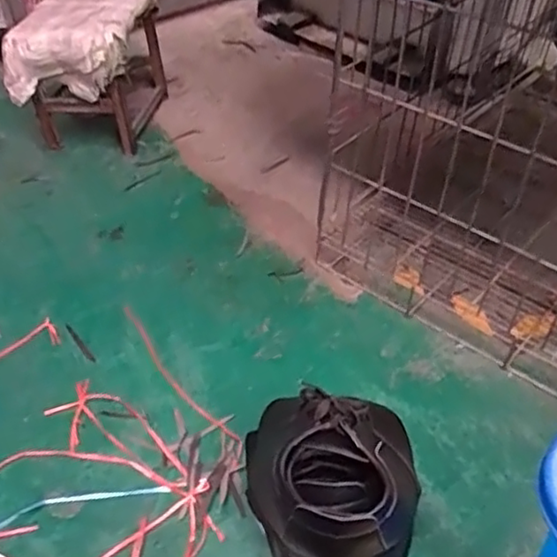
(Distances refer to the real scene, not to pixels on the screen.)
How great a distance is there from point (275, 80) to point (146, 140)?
42.5 centimetres

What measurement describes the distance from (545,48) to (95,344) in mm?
1284

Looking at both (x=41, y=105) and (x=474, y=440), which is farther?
(x=41, y=105)

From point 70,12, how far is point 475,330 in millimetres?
1005

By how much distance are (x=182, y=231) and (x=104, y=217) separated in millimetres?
163

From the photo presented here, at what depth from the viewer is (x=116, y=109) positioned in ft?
4.494

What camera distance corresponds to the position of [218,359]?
106.8 centimetres

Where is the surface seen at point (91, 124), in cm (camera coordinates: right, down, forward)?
(-41.3, -33.9, 142.5)

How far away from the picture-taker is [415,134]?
52.52 inches

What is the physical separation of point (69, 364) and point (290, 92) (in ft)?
3.037

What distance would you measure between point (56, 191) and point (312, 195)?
52.9 centimetres

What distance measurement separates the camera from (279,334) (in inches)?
44.35

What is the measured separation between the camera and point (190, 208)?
1323 millimetres

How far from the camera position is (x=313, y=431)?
60.1 centimetres

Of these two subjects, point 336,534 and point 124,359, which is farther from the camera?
point 124,359

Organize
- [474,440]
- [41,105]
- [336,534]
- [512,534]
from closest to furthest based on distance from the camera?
[336,534]
[512,534]
[474,440]
[41,105]

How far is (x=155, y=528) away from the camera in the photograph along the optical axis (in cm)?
86.5

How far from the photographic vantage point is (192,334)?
1.093m

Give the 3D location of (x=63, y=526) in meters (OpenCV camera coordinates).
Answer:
(-0.291, 0.337, 0.871)

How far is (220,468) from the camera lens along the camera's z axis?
0.933 m

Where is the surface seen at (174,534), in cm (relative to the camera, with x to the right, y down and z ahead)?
(-13.9, 34.2, 86.3)

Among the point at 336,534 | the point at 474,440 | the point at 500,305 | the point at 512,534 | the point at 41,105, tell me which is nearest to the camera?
the point at 336,534
